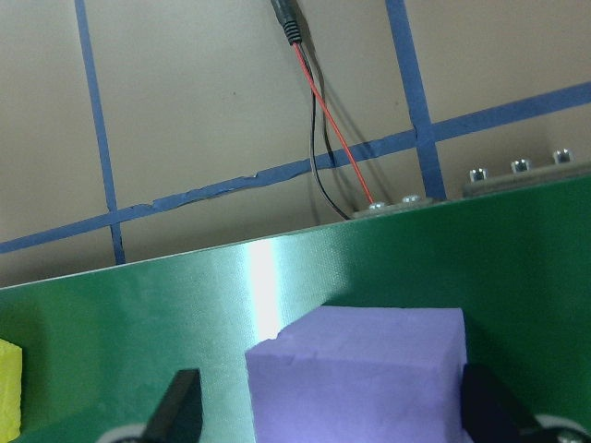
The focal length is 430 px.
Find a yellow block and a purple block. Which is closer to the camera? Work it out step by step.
Yellow block: pixel (11, 354), depth: about 27.0 cm
Purple block: pixel (347, 374), depth: about 13.0 cm
Compare the depths: 13.0 < 27.0
Closer to the camera: purple block
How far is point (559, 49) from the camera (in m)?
0.20
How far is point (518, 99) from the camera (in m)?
0.21
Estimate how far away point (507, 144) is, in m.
0.22
